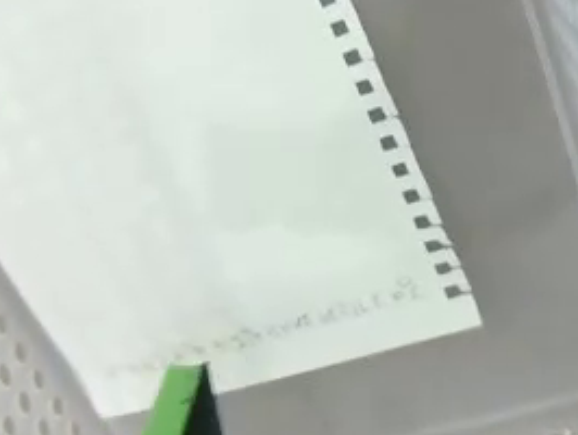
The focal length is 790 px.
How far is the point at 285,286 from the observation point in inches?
9.37

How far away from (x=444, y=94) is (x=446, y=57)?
0.41 inches

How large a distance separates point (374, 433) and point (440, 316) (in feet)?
0.183

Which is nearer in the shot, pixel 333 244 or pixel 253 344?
pixel 333 244

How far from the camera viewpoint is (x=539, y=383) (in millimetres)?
244

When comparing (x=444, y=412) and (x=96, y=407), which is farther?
(x=96, y=407)

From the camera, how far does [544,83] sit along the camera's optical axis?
0.639ft

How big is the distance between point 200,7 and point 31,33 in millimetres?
51

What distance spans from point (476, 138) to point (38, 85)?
0.124m

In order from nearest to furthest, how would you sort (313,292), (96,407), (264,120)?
(264,120) → (313,292) → (96,407)

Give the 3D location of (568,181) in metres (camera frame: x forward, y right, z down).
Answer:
(0.207, 0.076, -0.010)

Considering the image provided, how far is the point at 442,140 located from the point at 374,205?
0.027 metres

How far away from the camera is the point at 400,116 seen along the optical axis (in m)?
0.205

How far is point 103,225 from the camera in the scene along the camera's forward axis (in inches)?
9.36

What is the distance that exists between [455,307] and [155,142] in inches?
3.95

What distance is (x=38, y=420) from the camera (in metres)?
0.254

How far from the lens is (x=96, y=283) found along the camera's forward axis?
25.0 centimetres

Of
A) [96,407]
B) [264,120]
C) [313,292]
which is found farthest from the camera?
[96,407]

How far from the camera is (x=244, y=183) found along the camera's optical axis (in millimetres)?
223

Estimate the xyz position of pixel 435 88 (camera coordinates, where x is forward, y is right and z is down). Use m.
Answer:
(0.200, 0.038, -0.034)

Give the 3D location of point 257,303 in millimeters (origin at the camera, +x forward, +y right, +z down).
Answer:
(243, -10, 26)

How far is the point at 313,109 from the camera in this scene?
208 mm

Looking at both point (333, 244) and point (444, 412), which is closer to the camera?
point (333, 244)
